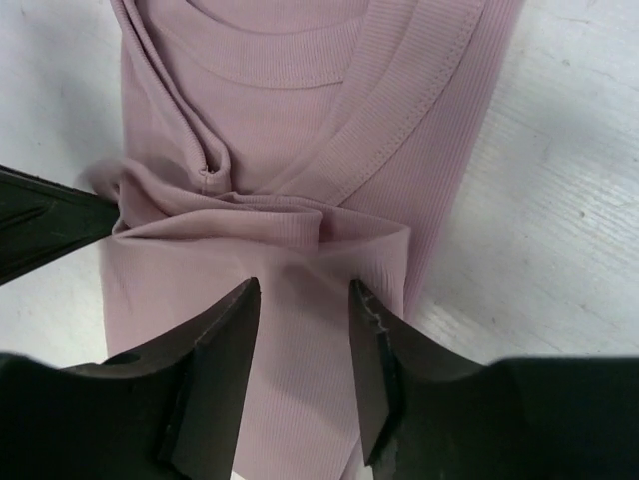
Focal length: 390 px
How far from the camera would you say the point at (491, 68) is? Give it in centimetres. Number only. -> 14.9
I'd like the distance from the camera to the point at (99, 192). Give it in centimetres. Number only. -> 23.4
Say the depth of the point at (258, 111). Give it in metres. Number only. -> 0.202
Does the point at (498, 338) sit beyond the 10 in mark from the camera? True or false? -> False.
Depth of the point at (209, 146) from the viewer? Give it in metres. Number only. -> 0.220
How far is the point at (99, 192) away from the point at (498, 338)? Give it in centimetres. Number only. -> 23.2
